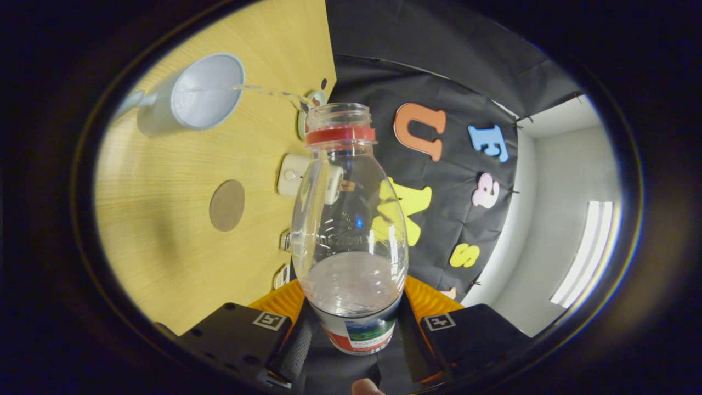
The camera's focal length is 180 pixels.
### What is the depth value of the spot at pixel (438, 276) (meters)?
around 1.007 meters

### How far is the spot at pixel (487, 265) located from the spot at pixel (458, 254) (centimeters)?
around 54.1 centimeters

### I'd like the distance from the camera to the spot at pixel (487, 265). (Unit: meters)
around 1.177 meters

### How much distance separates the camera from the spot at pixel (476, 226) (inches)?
around 39.6 inches

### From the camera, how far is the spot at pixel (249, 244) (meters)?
around 0.377 meters

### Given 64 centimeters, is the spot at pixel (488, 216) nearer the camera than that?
no

